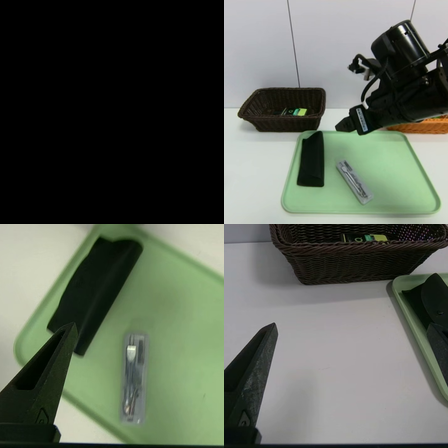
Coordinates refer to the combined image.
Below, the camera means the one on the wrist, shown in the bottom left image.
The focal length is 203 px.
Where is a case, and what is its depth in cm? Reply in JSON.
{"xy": [134, 376], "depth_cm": 28.3}
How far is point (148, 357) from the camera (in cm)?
29.2
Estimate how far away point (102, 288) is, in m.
0.27
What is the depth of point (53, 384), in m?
0.09
